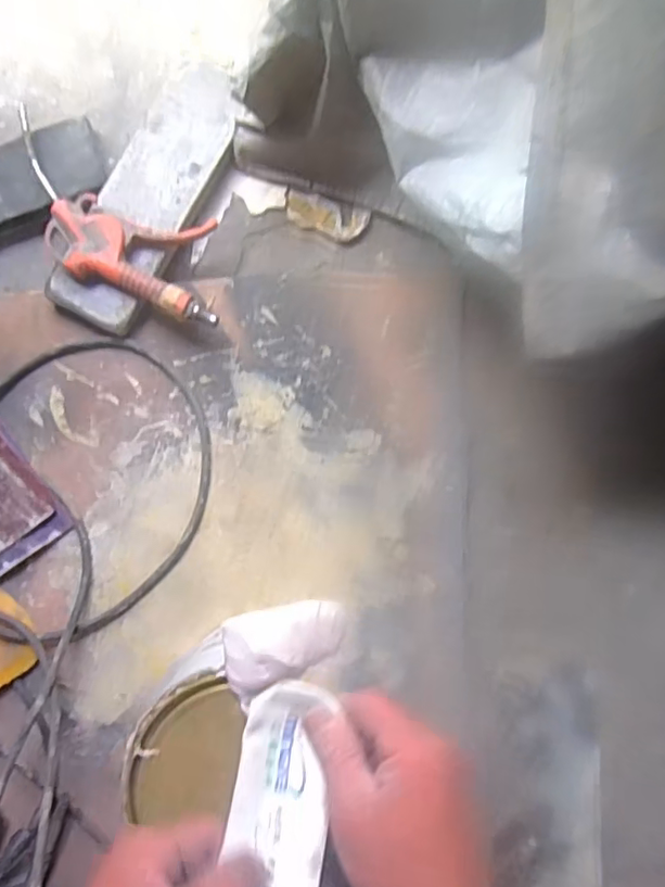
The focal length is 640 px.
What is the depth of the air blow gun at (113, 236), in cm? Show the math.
Opposite edges: (21, 106), (215, 327)
Physical size: about 24.6 cm
Size in the image = sqrt((215 - 21)^2 + (327 - 106)^2) = 294 px
Depth = focal length * physical size / size in the image = 640 * 24.6 / 294 = 53.6 cm
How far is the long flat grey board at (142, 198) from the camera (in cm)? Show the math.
Opposite edges: (226, 71), (78, 319)
Physical size: about 24.4 cm
Size in the image = sqrt((226 - 78)^2 + (319 - 71)^2) = 289 px
Depth = focal length * physical size / size in the image = 640 * 24.4 / 289 = 54.0 cm
